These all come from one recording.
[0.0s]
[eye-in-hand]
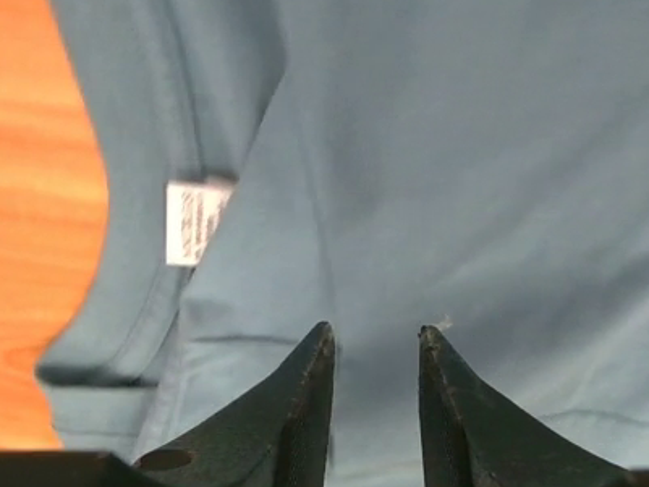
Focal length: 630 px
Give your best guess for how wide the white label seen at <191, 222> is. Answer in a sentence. I'd put it at 0.015 metres.
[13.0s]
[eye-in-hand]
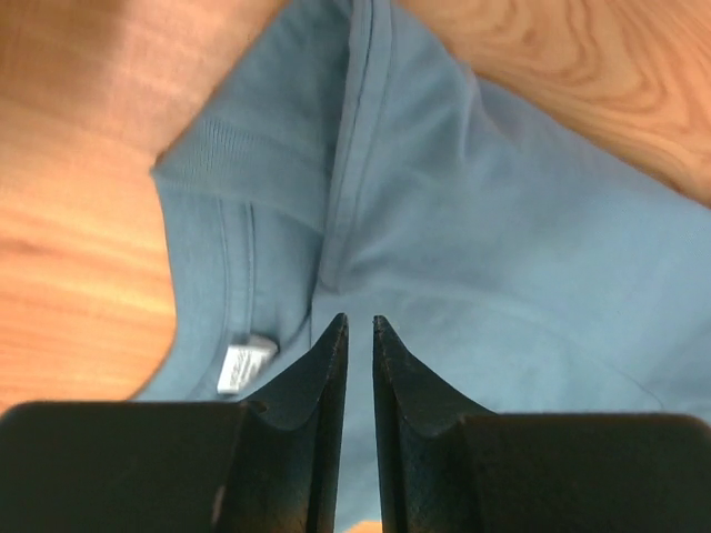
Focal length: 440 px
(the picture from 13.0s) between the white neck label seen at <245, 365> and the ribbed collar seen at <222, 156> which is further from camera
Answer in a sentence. That would be the white neck label.
